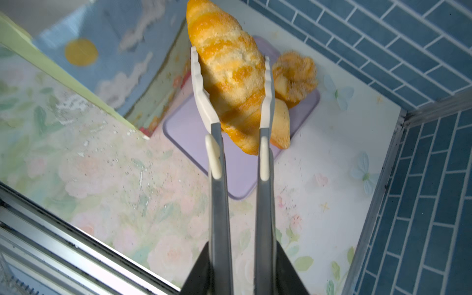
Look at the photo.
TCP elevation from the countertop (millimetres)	322
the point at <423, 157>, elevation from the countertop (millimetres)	44
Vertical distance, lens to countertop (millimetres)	423
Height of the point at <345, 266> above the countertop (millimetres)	0
